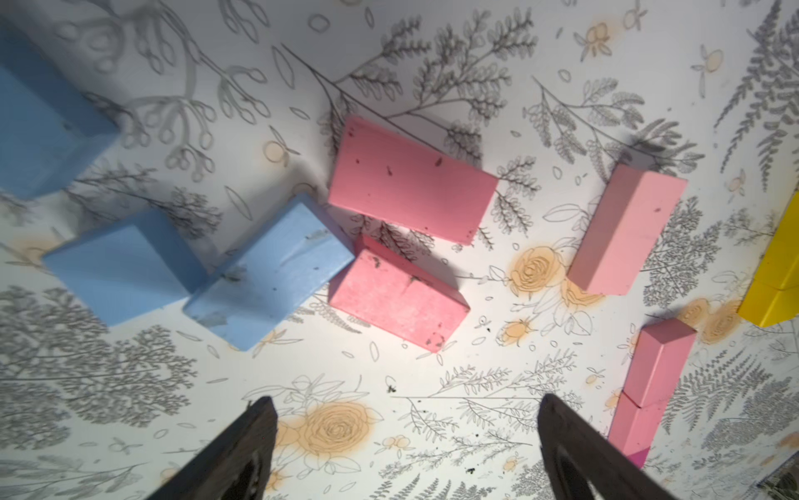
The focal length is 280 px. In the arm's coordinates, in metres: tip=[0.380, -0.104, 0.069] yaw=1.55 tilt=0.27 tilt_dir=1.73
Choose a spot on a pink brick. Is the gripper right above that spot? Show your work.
Pink brick: at (384, 290)
Going straight down, the gripper lands at: (382, 333)
Error right in the image: about 0.002 m
Error up in the image: about 0.021 m
Image right, in the arm's axes = (cos(yaw), sin(yaw)) = (cos(1.55), sin(1.55)) = (0.021, 1.000)
Image up, in the arm's axes = (-sin(yaw), cos(yaw)) = (-1.000, 0.021)
Move = error right * image right + error up * image up = 0.002 * (0.021, 1.000) + 0.021 * (-1.000, 0.021) = (-0.021, 0.002) m
New position = tip + move = (0.380, -0.104) + (-0.021, 0.002) = (0.359, -0.102) m
Length of the move = sqrt((-0.021)^2 + 0.002^2) = 0.021 m
Lined up (within 0.02 m)? 0.021 >= 0.02, so no
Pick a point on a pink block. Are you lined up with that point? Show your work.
Pink block: at (398, 183)
Going straight down, the gripper lands at: (382, 333)
Error right in the image: about 0.008 m
Error up in the image: about 0.063 m
Image right, in the arm's axes = (cos(yaw), sin(yaw)) = (cos(1.55), sin(1.55)) = (0.021, 1.000)
Image up, in the arm's axes = (-sin(yaw), cos(yaw)) = (-1.000, 0.021)
Move = error right * image right + error up * image up = 0.008 * (0.021, 1.000) + 0.063 * (-1.000, 0.021) = (-0.063, 0.009) m
New position = tip + move = (0.380, -0.104) + (-0.063, 0.009) = (0.317, -0.095) m
Length of the move = sqrt((-0.063)^2 + 0.009^2) = 0.064 m
Lined up (within 0.02 m)? 0.064 >= 0.02, so no
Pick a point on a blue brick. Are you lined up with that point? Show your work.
Blue brick: at (298, 252)
Going straight down, the gripper lands at: (382, 333)
Error right in the image: about -0.030 m
Error up in the image: about 0.041 m
Image right, in the arm's axes = (cos(yaw), sin(yaw)) = (cos(1.55), sin(1.55)) = (0.021, 1.000)
Image up, in the arm's axes = (-sin(yaw), cos(yaw)) = (-1.000, 0.021)
Move = error right * image right + error up * image up = -0.030 * (0.021, 1.000) + 0.041 * (-1.000, 0.021) = (-0.042, -0.029) m
New position = tip + move = (0.380, -0.104) + (-0.042, -0.029) = (0.338, -0.133) m
Length of the move = sqrt((-0.042)^2 + (-0.029)^2) = 0.051 m
Lined up (within 0.02 m)? 0.051 >= 0.02, so no
